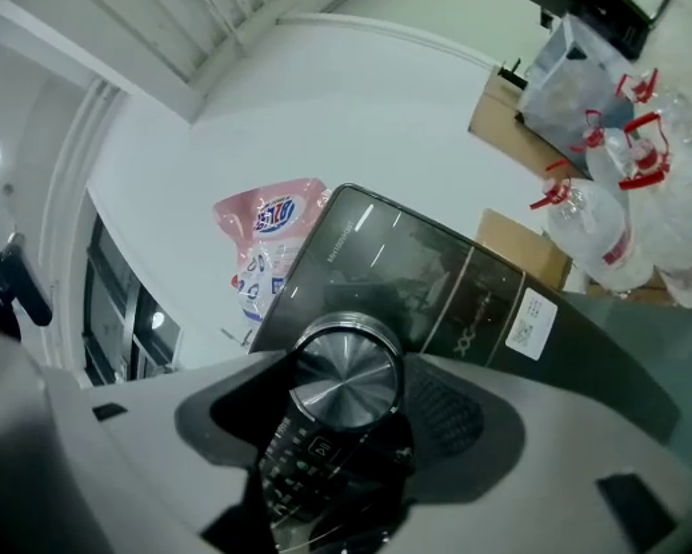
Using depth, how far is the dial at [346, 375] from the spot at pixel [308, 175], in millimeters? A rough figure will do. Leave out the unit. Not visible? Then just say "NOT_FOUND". 960
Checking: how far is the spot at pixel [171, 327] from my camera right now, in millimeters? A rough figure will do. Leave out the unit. 1063
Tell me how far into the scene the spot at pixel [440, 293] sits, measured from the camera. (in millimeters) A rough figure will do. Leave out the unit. 107
